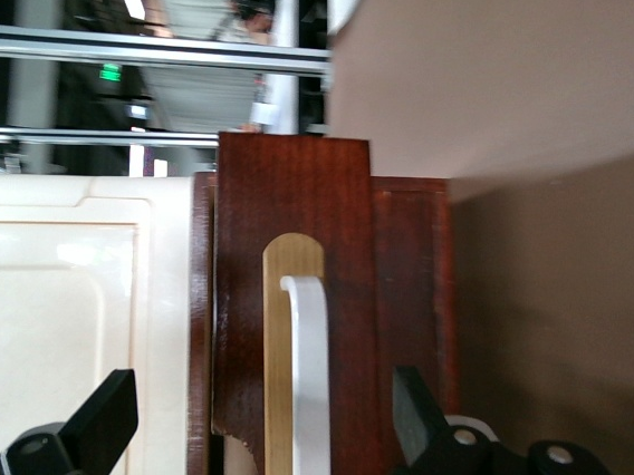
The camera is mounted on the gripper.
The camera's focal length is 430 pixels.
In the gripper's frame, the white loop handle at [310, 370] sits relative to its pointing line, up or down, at 0.003 metres down.
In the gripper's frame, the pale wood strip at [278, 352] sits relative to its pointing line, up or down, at 0.011 metres down.
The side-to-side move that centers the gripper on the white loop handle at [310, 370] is 0.018 metres right.
